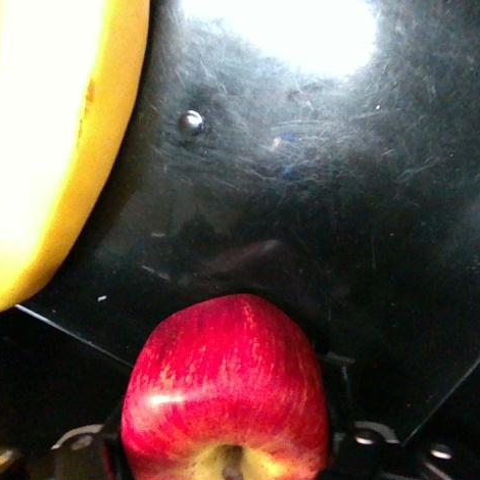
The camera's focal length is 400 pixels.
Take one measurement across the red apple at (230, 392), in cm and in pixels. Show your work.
Actual size ≈ 6.1 cm
Endpoints: (127, 392), (324, 392)
Size in pixels = 324 - 127 = 197 px
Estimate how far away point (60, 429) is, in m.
0.147
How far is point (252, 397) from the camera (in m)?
0.110
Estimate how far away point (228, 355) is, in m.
0.117
